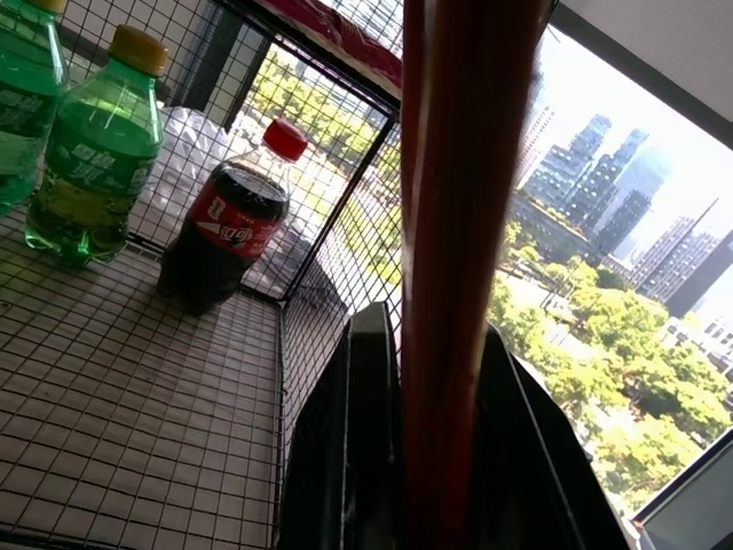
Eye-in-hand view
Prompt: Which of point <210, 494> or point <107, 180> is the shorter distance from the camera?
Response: Point <210, 494>

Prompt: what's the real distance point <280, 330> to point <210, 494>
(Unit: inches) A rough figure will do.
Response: 7 in

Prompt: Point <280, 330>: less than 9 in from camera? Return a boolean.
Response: False

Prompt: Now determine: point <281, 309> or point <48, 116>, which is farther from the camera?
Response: Point <281, 309>

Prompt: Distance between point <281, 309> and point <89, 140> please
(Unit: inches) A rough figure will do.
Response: 8 in

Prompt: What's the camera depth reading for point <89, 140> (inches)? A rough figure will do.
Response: 10 in

